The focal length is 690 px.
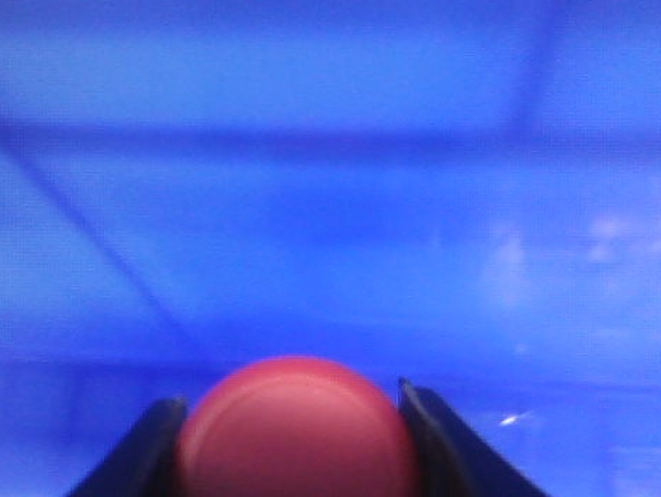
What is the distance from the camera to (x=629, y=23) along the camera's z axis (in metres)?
0.067

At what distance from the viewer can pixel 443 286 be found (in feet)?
0.418

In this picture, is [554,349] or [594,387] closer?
[554,349]

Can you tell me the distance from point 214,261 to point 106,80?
5.0cm

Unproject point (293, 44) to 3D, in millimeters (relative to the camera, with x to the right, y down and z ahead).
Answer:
(-4, -21, 72)

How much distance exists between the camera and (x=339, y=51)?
0.238 ft

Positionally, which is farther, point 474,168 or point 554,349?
point 554,349

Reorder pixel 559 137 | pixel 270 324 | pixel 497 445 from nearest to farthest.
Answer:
pixel 559 137, pixel 270 324, pixel 497 445

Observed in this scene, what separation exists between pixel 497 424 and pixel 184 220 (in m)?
0.113

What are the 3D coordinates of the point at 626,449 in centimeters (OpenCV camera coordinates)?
(7.5, 5.1, 18.1)

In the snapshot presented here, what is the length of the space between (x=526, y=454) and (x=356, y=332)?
0.062 meters

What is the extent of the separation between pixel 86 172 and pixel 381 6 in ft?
0.172

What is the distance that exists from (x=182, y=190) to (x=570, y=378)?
4.71 inches

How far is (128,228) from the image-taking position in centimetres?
11.5

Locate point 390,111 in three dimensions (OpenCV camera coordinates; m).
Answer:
(0.007, -0.016, 0.081)

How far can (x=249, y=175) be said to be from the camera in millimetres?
96

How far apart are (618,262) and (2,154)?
0.095 m

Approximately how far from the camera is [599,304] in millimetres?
131

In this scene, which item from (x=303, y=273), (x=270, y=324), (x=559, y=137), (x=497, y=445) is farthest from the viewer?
(x=497, y=445)

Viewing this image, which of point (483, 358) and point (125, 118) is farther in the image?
point (483, 358)

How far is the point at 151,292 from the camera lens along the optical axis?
142 millimetres

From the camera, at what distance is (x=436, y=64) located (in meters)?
0.073

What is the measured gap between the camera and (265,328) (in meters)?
0.159
